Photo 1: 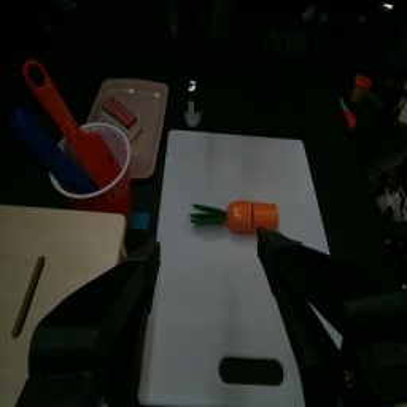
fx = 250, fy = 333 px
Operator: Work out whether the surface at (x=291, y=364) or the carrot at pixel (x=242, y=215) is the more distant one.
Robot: the carrot at pixel (x=242, y=215)
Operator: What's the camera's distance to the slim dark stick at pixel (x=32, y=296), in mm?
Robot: about 231 millimeters
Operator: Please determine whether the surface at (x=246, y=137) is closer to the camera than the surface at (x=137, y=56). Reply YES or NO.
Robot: YES
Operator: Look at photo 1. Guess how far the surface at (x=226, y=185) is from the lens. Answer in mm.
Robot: about 411 millimeters
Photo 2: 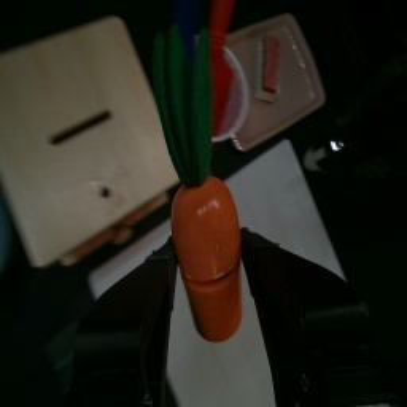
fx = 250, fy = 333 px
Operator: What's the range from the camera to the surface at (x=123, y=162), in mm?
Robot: about 257 millimeters
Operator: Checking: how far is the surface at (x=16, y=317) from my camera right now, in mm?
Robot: about 296 millimeters
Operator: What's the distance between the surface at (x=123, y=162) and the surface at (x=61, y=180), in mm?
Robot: about 60 millimeters
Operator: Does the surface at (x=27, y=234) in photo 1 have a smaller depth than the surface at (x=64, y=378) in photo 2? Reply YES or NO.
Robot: YES
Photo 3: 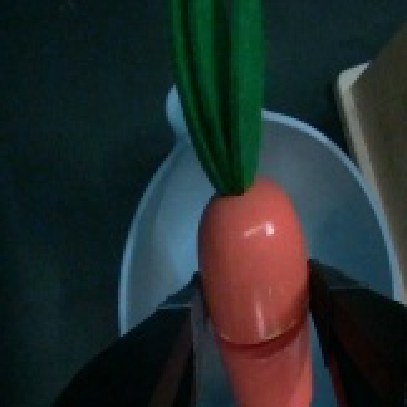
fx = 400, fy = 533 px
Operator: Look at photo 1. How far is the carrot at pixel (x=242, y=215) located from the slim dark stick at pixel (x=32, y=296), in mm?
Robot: about 254 millimeters
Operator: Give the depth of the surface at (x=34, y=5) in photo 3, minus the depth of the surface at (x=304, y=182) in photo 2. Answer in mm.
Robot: -153 millimeters
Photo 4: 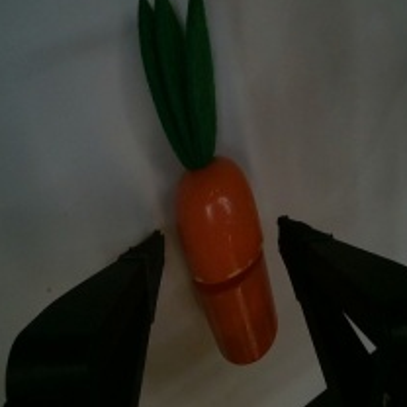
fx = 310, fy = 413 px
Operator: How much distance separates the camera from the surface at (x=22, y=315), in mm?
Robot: about 146 millimeters
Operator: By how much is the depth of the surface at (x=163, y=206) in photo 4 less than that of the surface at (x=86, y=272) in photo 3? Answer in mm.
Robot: 91 millimeters
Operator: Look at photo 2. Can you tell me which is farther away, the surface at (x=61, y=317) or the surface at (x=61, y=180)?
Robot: the surface at (x=61, y=317)
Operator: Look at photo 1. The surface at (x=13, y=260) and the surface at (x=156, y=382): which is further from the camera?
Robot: the surface at (x=156, y=382)
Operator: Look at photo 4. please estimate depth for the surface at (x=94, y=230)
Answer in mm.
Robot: about 143 millimeters
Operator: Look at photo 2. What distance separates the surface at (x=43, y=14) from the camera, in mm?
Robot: about 357 millimeters
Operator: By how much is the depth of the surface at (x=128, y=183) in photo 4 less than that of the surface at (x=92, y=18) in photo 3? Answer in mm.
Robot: 117 millimeters
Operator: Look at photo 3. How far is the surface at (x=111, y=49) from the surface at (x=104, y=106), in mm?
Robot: about 28 millimeters
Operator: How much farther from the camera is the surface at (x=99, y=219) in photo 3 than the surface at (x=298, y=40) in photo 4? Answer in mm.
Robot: 101 millimeters
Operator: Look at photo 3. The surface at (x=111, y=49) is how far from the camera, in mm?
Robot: about 255 millimeters
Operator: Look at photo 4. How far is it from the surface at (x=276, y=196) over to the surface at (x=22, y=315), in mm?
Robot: about 130 millimeters
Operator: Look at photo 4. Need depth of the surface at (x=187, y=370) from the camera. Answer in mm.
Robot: about 173 millimeters
